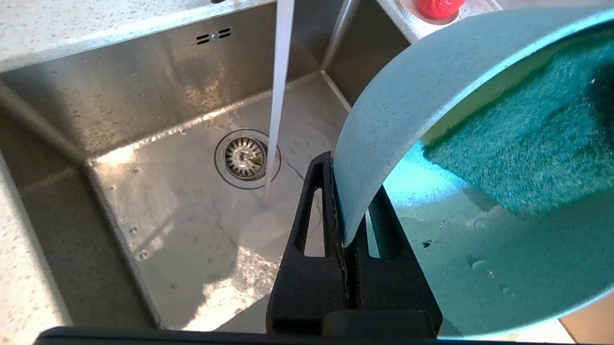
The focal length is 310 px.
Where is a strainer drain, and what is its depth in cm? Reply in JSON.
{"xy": [242, 147], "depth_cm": 53.8}
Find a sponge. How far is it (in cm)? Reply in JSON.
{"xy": [525, 144], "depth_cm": 14.4}
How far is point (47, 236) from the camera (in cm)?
28.2
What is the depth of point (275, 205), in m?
0.525
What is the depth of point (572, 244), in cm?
15.0
